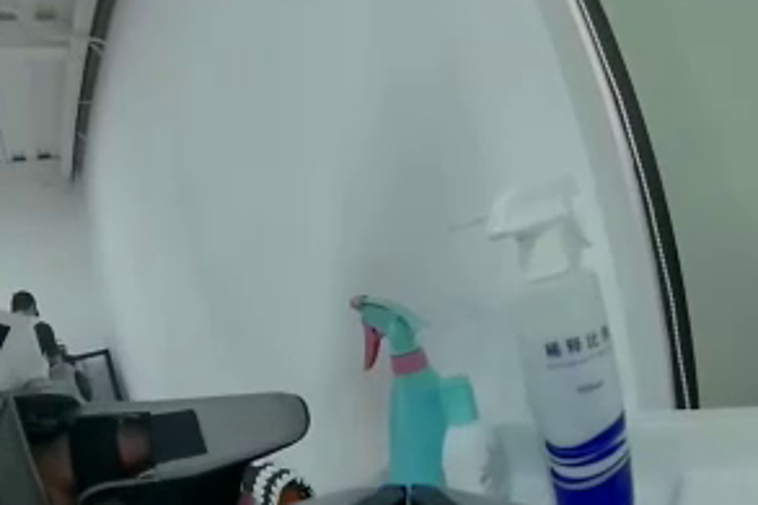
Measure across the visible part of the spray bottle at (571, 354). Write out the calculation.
Physical size ≈ 5.6 cm
Edge pixels: (524, 366), (612, 345)
Size in the image = √((612 − 524)² + (366 − 345)²) = 90 px
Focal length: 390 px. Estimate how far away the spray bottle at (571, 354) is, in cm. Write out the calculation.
Distance = focal length × physical size ÷ size in the image = 390 × 5.6 ÷ 90 = 24.3 cm
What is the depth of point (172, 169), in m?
0.944
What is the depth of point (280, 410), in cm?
17.7
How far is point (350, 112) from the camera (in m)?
0.456
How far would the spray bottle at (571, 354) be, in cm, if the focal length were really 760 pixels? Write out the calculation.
Distance = focal length × physical size ÷ size in the image = 760 × 5.6 ÷ 90 = 47.3 cm
